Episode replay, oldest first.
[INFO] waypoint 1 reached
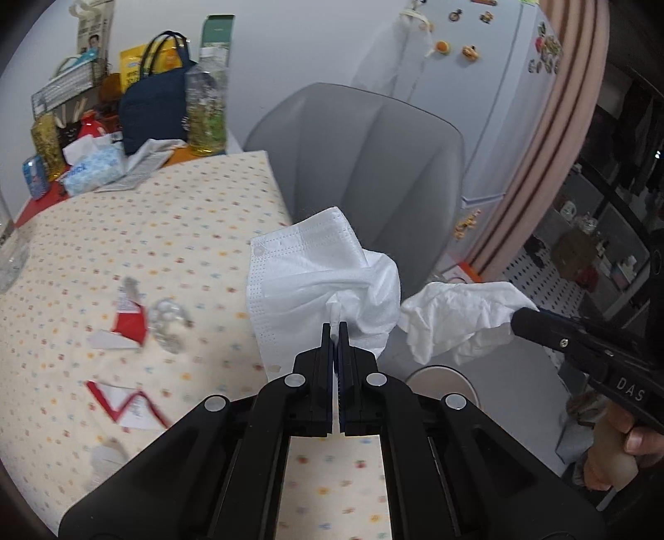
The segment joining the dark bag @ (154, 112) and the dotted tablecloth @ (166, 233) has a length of 34 cm.
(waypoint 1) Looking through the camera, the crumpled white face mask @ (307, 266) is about 13 cm away.
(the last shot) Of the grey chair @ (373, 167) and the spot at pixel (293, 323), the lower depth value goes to the spot at pixel (293, 323).
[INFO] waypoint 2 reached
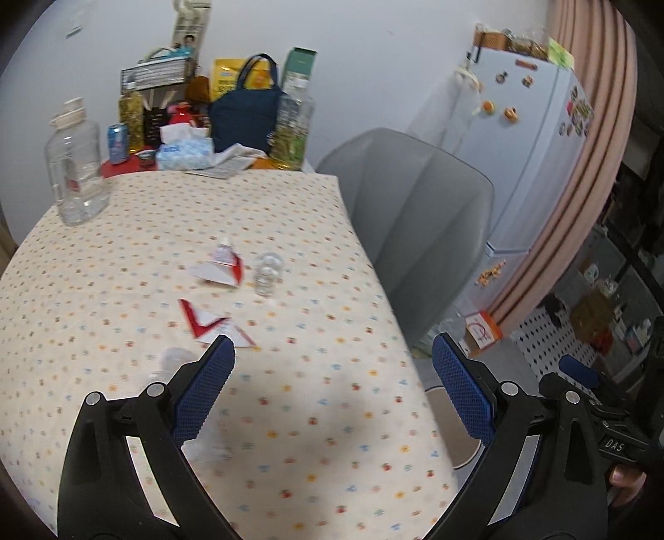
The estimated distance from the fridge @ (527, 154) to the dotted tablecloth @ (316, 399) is 104 cm.
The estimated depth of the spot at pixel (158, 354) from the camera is 20 cm.
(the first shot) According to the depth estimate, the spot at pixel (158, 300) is 22 cm from the camera.
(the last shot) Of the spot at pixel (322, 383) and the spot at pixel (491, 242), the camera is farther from the spot at pixel (491, 242).
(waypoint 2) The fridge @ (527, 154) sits 68 cm from the camera.
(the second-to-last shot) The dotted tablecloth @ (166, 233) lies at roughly 28 cm from the camera.
